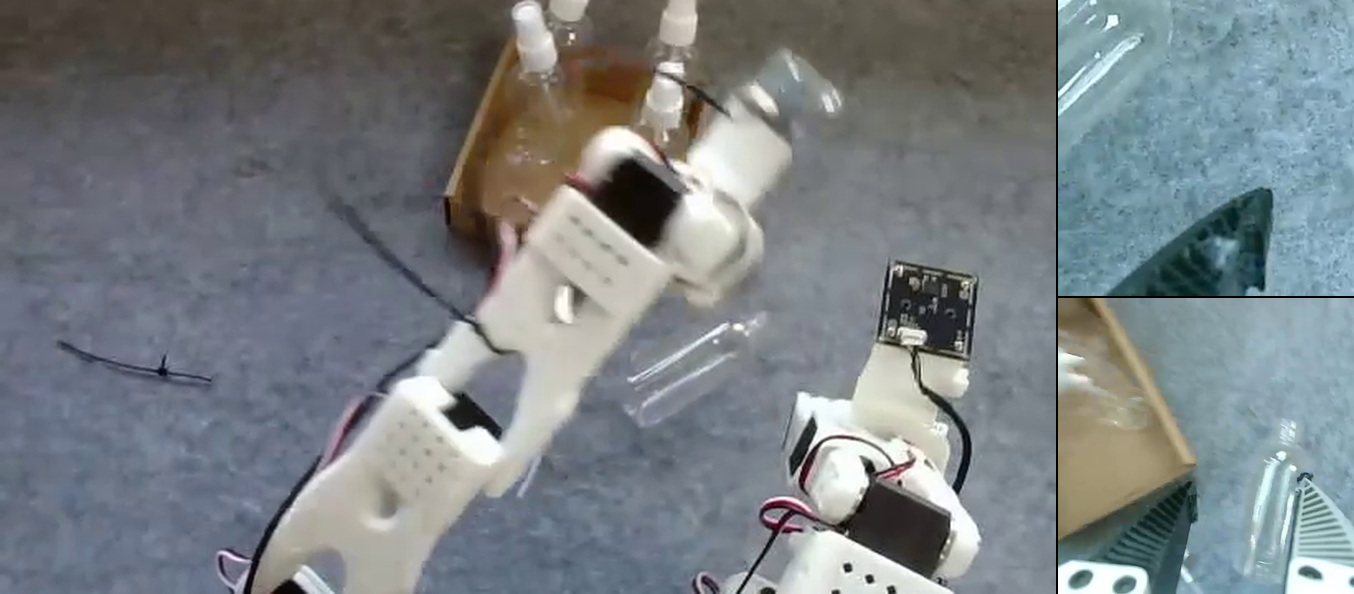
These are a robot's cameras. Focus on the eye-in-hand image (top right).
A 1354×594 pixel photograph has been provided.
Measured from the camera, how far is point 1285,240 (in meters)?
0.20

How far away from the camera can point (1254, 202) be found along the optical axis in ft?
0.38

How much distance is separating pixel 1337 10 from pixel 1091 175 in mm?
97

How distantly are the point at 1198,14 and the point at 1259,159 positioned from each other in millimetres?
53

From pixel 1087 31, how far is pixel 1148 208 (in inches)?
2.42

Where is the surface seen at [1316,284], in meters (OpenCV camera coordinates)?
(0.035, 0.044, 0.199)

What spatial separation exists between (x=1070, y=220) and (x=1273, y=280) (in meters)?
0.07

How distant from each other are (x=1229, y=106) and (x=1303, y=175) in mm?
34

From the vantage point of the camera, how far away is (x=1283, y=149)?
0.20 meters

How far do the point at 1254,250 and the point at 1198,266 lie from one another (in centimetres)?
1.2

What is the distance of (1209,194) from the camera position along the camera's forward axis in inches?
8.05

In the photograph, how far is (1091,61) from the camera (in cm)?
21.0

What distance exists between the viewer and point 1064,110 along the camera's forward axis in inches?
8.27

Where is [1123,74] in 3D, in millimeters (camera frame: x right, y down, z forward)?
(-27, -24, 209)

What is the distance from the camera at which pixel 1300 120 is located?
20.3 centimetres

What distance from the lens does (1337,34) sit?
8.01 inches

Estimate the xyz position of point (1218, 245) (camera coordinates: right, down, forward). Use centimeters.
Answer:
(0.2, 1.6, 10.7)

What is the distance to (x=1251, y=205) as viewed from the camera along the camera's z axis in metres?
0.12
